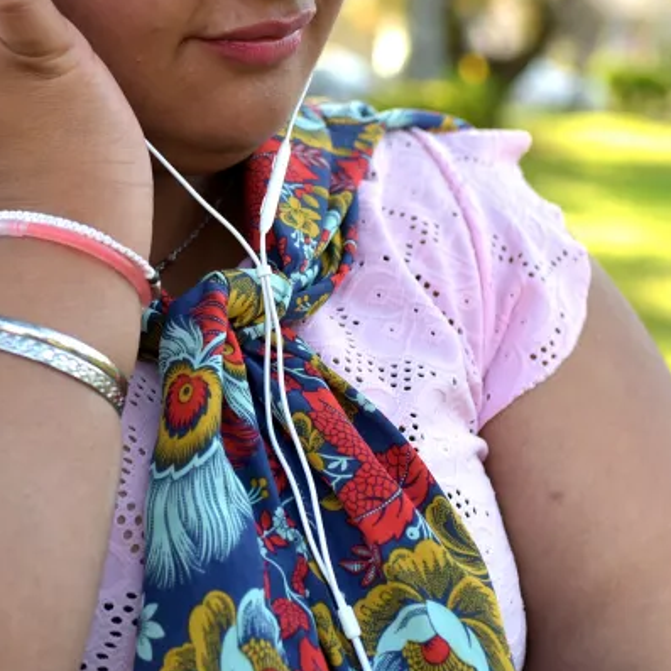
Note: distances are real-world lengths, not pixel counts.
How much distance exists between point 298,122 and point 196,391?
0.62m

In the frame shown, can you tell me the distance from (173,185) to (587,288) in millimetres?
582

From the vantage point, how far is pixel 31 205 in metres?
1.64

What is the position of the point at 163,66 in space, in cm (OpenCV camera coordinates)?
(-21, -32, 184)

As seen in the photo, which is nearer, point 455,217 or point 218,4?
point 218,4

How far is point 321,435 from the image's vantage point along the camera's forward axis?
1.81 m

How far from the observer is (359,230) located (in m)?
2.15

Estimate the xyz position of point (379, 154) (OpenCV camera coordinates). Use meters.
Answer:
(0.07, -0.27, 2.30)

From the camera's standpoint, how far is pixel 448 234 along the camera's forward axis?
7.13ft

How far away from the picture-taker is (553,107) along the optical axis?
40.1 m

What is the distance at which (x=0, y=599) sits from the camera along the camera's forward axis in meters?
1.44

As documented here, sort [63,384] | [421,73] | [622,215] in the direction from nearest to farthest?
[63,384]
[622,215]
[421,73]

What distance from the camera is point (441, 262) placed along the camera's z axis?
213 cm

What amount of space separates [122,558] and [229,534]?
5.4 inches

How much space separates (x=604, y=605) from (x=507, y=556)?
0.43 feet

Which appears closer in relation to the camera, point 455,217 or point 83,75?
point 83,75

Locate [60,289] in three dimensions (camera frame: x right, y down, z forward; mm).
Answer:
(-283, -47, 1581)

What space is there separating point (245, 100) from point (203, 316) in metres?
0.28

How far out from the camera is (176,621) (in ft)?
5.36

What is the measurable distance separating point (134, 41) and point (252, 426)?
1.57 feet

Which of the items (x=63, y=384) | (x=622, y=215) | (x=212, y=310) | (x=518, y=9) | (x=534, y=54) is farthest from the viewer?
(x=518, y=9)

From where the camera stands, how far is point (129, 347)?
1.62m
